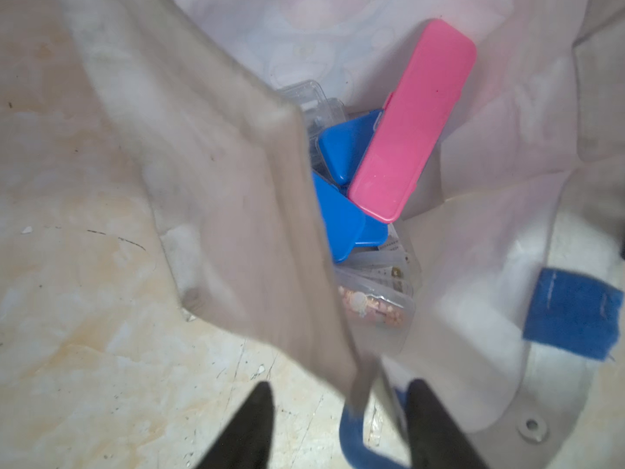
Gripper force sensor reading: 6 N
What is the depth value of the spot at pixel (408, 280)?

It's 24.0 centimetres away.

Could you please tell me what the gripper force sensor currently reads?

The gripper force sensor reads 6 N.

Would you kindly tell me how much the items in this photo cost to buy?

I'm sorry, but the price can't be determined from the photo.

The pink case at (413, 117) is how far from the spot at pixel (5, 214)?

About 34.2 centimetres, straight-line.

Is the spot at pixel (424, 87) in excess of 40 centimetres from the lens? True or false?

false

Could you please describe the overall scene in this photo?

The photo looks down into an open, pale bag or fabric container resting on a beige, marbled surface. Inside are a long pink case, some blue items and a few clear plastic containers. Dark, blurry gripper fingers are visible at the bottom edge.

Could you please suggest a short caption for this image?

Peeking into a bag of small cases

